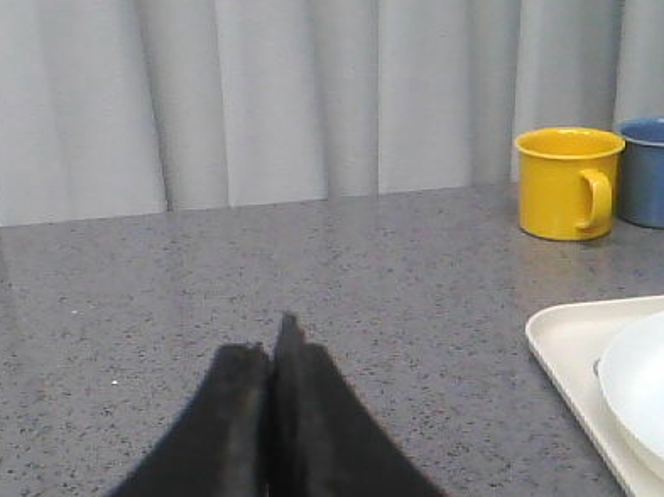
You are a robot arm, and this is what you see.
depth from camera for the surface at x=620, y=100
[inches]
29.8 in
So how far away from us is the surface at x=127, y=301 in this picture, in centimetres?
58.1 cm
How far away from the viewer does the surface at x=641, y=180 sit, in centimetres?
64.6 cm
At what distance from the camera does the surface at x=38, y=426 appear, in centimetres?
44.4 cm
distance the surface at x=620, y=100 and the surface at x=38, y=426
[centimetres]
56.9 cm
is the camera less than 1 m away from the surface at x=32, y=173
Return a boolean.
true
